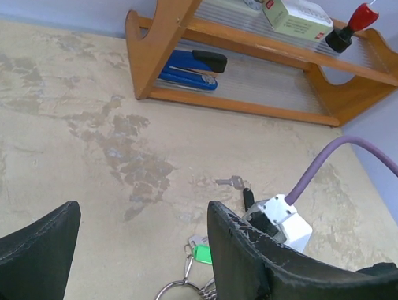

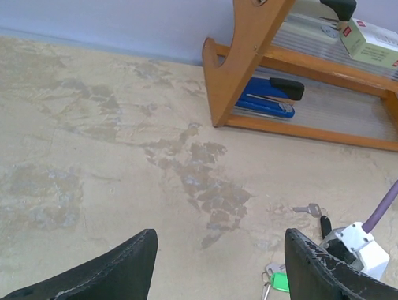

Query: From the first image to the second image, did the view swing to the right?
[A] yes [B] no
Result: B
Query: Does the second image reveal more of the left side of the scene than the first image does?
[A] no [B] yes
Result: B
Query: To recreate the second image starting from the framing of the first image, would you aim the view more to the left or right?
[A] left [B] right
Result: A
